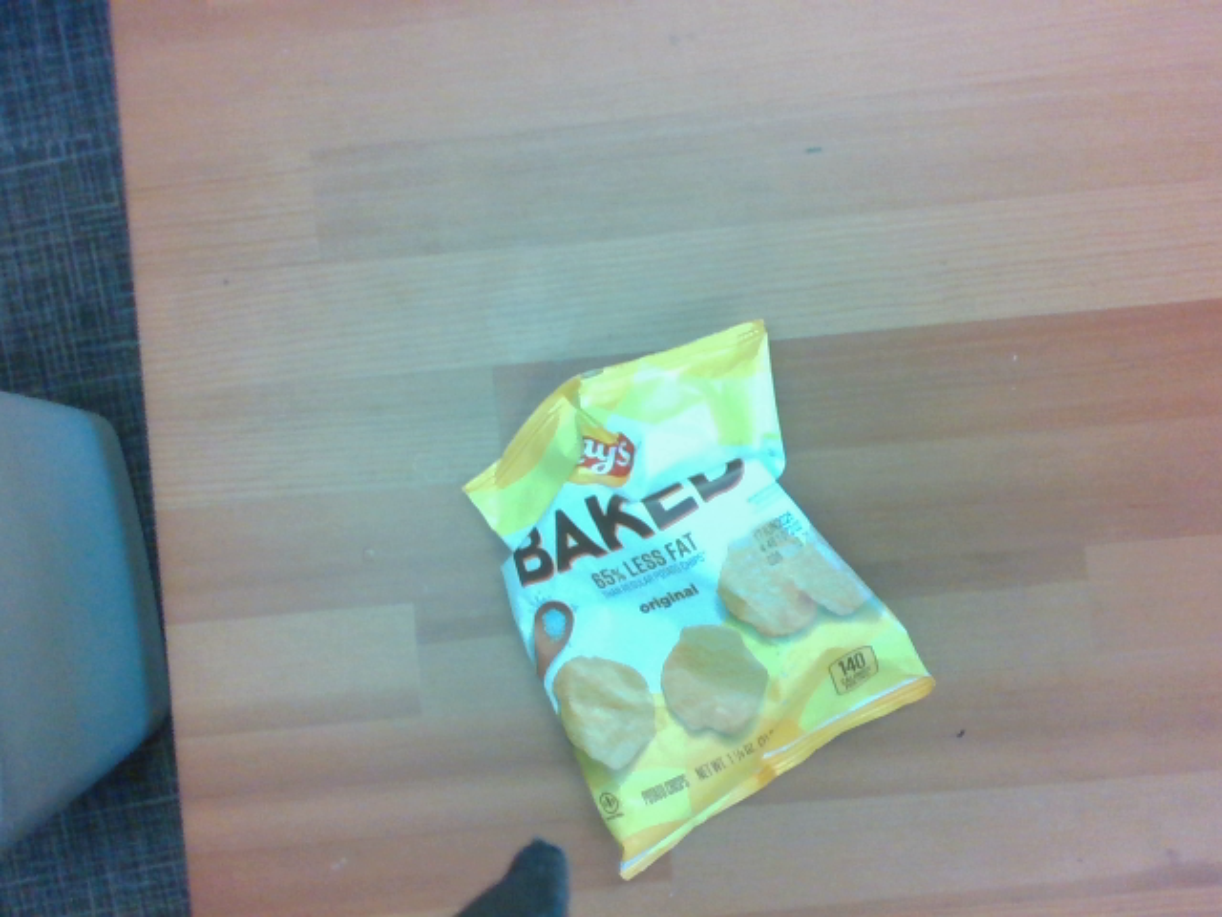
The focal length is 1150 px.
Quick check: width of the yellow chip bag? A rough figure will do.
12 cm
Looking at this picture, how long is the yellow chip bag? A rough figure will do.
16 cm
